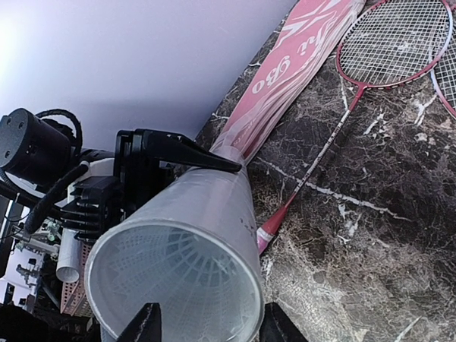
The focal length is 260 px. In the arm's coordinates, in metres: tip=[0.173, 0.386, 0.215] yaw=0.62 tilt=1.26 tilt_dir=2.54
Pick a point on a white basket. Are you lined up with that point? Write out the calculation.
White basket: at (179, 265)
Spot straight below the gripper: (232, 317)
Gap right in the image ≈ -0.030 m
Gap up in the image ≈ 0.031 m
Image right, in the arm's axes = (cos(yaw), sin(yaw)) = (cos(0.62), sin(0.62)) = (0.814, 0.581)
Image up, in the arm's axes = (-sin(yaw), cos(yaw)) = (-0.581, 0.814)
Move = gap right × image right + gap up × image up = -0.030 × (0.814, 0.581) + 0.031 × (-0.581, 0.814) = (-0.042, 0.008) m
Target = tip + move = (0.173, 0.386) + (-0.042, 0.008) = (0.131, 0.394) m
Length of the move = √((-0.042)² + 0.008²) = 0.043 m
Lined up (within 0.02 m)? 0.043 ≥ 0.02, so no
